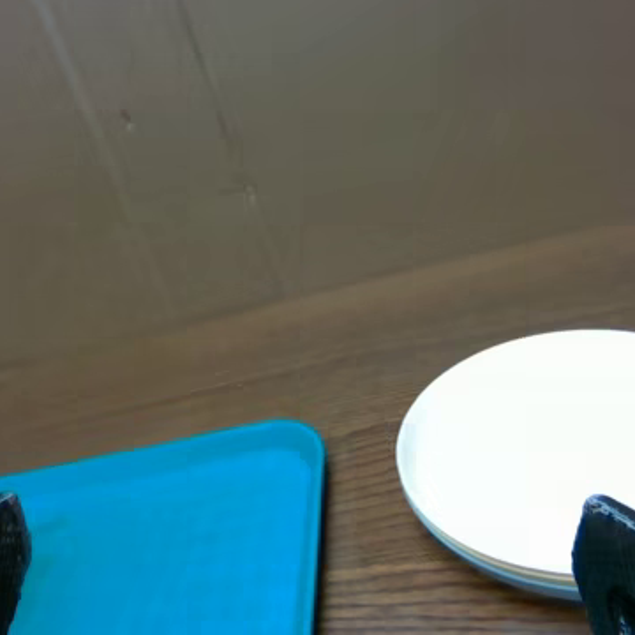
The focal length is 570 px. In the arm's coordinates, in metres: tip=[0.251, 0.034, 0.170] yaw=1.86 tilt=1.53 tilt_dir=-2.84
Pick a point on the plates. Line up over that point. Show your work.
Plates: at (593, 440)
Where the gripper would land: below the picture
Error right in the picture ≈ 0.115 m
Error up in the picture ≈ 0.186 m
Picture right, in the arm's axes = (cos(yaw), sin(yaw)) = (cos(1.86), sin(1.86)) = (-0.285, 0.958)
Picture up, in the arm's axes = (-sin(yaw), cos(yaw)) = (-0.958, -0.285)
Move = error right · picture right + error up · picture up = 0.115 · (-0.285, 0.958) + 0.186 · (-0.958, -0.285) = (-0.211, 0.057) m
New position = tip + move = (0.251, 0.034) + (-0.211, 0.057) = (0.040, 0.091) m
Distance to move = √((-0.211)² + 0.057²) = 0.219 m
Lined up already (within 0.02 m)? 0.219 ≥ 0.02, so no
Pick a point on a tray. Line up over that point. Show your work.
Tray: at (180, 512)
Where the gripper would land: below the picture
Error right in the picture ≈ -0.145 m
Error up in the picture ≈ 0.214 m
Picture right, in the arm's axes = (cos(yaw), sin(yaw)) = (cos(1.86), sin(1.86)) = (-0.285, 0.958)
Picture up, in the arm's axes = (-sin(yaw), cos(yaw)) = (-0.958, -0.285)
Move = error right · picture right + error up · picture up = -0.145 · (-0.285, 0.958) + 0.214 · (-0.958, -0.285) = (-0.164, -0.200) m
New position = tip + move = (0.251, 0.034) + (-0.164, -0.200) = (0.087, -0.166) m
Distance to move = √((-0.164)² + (-0.200)²) = 0.259 m
Lined up already (within 0.02 m)? 0.259 ≥ 0.02, so no
